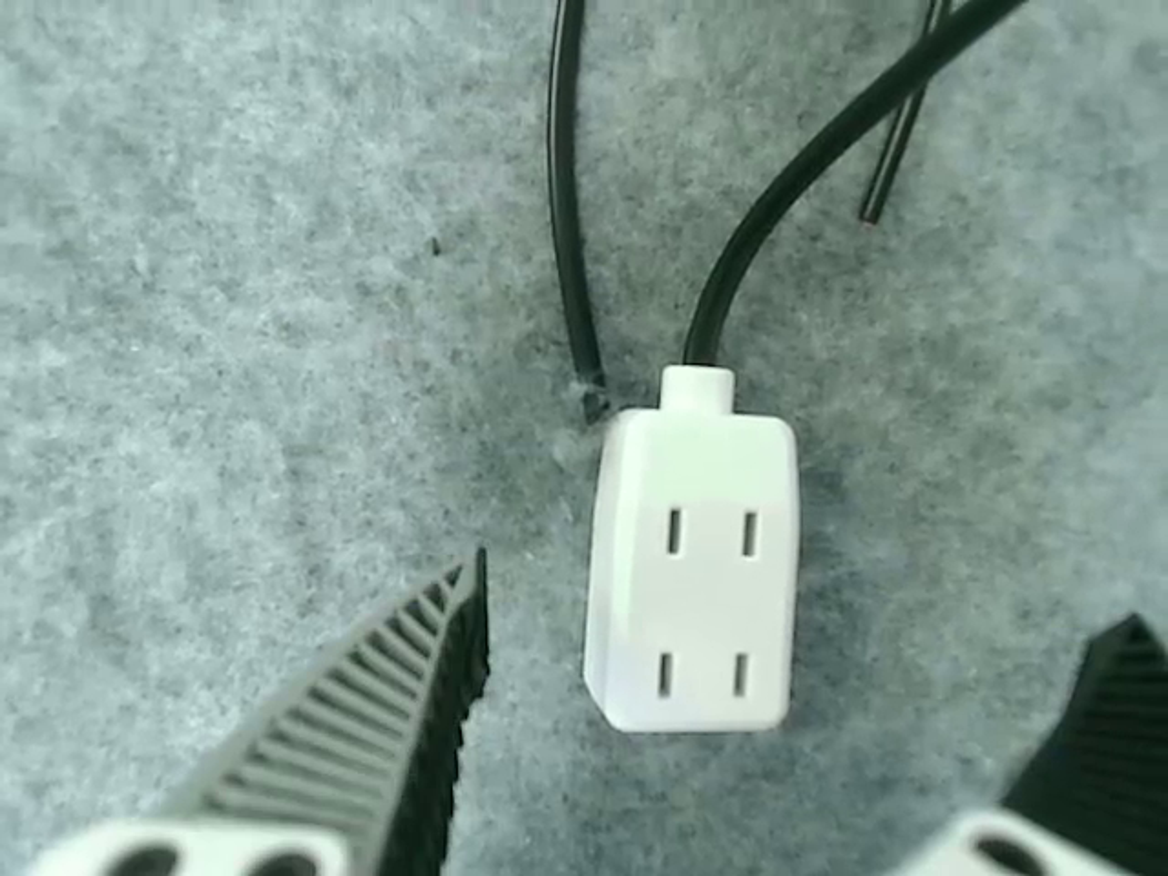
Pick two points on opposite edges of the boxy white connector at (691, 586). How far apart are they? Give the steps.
Real span: about 5.5 cm
Endpoints: (684, 730), (704, 367)
Apparent span = sqrt((704 - 684)^2 + (730 - 367)^2) = 364 px
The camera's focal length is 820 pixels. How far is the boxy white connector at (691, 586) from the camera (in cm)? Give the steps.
Depth = focal length * real span / apparent span = 820 * 5.5 / 364 = 12.4 cm
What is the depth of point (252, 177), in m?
0.13
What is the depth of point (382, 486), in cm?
14.0
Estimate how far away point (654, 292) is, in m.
0.14
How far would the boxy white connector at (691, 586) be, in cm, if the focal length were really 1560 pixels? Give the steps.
Depth = focal length * real span / apparent span = 1560 * 5.5 / 364 = 23.6 cm
